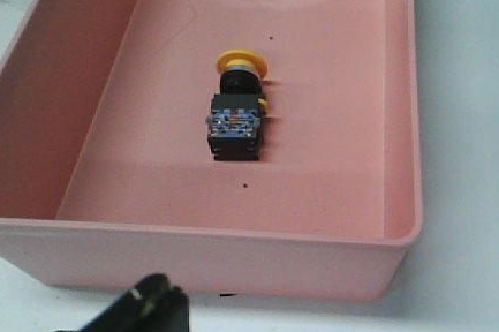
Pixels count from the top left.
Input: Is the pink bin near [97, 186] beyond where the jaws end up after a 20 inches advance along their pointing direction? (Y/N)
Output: N
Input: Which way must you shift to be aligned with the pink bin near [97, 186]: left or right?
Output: Hmm, left.
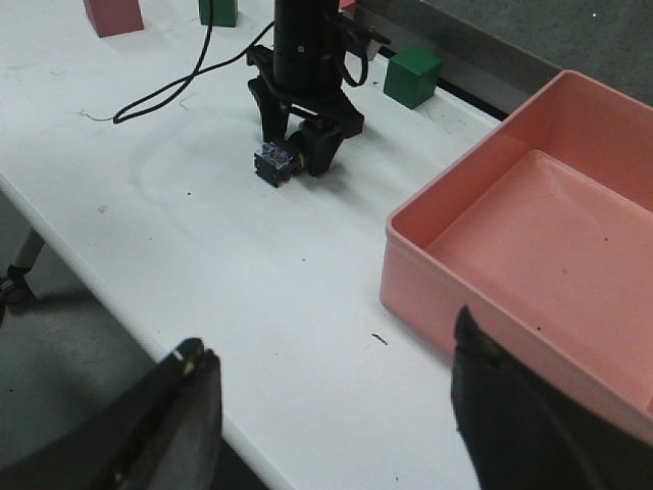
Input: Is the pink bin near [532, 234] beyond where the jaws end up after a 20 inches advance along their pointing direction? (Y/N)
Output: N
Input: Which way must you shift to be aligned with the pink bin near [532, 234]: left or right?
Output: Hmm, right.
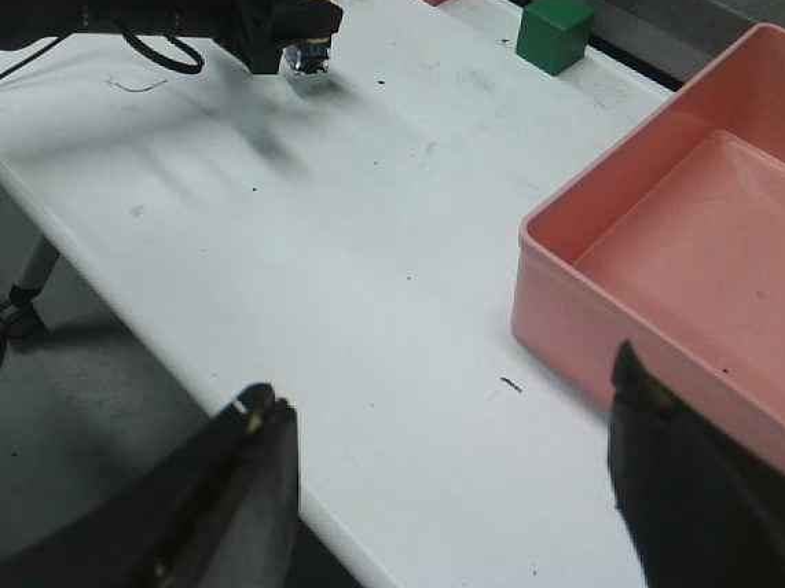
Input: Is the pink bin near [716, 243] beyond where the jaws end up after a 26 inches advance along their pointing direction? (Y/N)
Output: N
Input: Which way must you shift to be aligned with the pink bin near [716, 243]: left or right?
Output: Hmm, right.
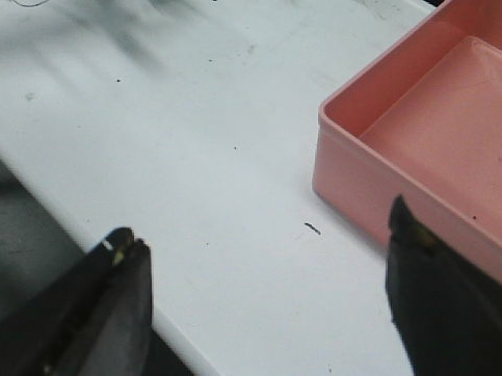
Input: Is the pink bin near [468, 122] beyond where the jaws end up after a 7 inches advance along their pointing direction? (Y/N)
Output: Y
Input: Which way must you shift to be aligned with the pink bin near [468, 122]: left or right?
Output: Hmm, right.
